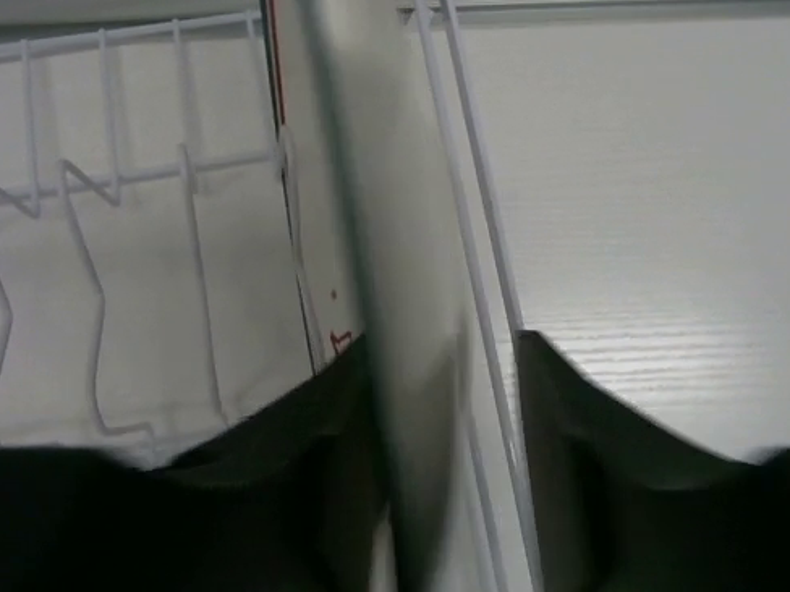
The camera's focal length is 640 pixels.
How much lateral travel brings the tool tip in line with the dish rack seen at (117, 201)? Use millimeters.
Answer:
left 138 millimeters
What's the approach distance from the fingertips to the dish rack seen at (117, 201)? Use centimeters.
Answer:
10.7 centimeters
